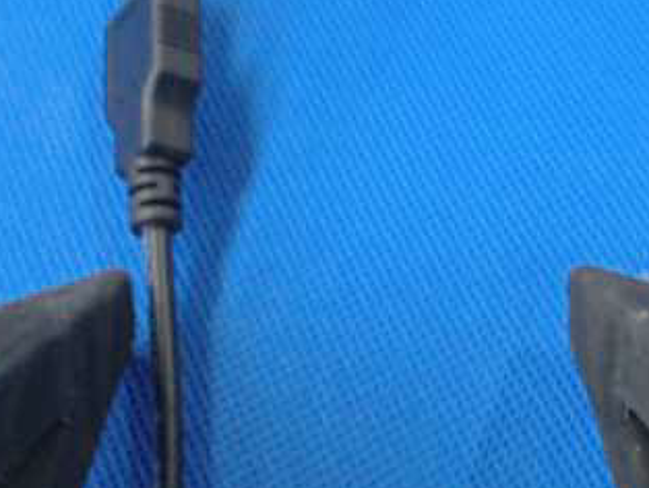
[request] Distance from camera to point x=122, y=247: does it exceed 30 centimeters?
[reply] No.
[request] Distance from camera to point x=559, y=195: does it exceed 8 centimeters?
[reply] Yes.
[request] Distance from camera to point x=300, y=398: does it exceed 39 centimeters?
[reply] No.
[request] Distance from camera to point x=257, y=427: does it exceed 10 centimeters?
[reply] Yes.
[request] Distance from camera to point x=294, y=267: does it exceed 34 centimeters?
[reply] No.
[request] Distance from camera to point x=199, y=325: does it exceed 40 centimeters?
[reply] No.
